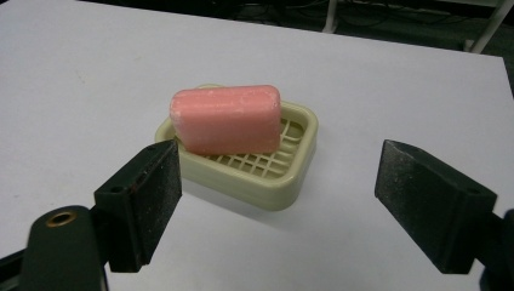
What would the pink soap measure tip to tip? 7.3cm
width of the pink soap? 5.1cm
What is the Euclidean distance between the pink soap near <226, 118> and the pale-green slotted plastic soap dish near <260, 178>? 4.8cm
In this picture, how far from the camera is the pale-green slotted plastic soap dish? 18.3cm
